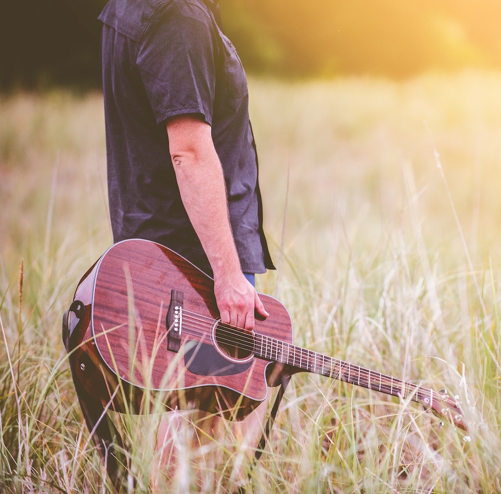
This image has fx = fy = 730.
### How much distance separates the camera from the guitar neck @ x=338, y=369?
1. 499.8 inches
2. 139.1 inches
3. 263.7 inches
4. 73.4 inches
4

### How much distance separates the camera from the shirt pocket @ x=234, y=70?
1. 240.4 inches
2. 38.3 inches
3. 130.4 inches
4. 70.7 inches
4

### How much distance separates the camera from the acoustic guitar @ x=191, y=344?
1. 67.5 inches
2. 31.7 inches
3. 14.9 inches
1

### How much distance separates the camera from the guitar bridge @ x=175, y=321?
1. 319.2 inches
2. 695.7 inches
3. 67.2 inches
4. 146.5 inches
3

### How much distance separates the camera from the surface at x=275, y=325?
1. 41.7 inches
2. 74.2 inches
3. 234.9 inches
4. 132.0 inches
2

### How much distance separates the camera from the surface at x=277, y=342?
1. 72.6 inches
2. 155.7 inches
1

